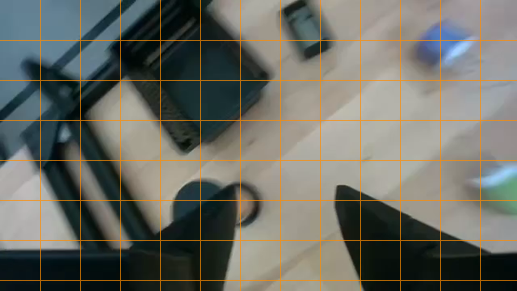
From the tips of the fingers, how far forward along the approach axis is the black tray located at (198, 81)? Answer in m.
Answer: 0.220
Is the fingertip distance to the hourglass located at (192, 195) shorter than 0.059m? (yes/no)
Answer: No.
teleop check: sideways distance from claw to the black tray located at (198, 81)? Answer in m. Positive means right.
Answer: -0.084
